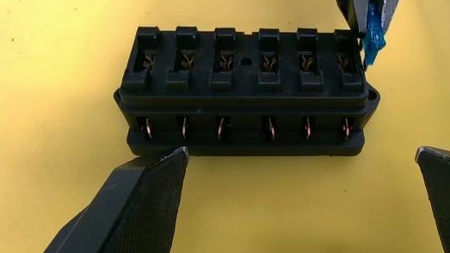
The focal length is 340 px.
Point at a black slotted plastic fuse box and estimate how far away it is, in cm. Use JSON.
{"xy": [223, 90], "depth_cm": 12.4}
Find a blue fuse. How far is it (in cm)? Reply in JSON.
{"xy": [373, 40], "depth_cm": 11.6}
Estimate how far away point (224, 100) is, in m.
0.123
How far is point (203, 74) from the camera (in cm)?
12.9
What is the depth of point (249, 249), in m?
0.122
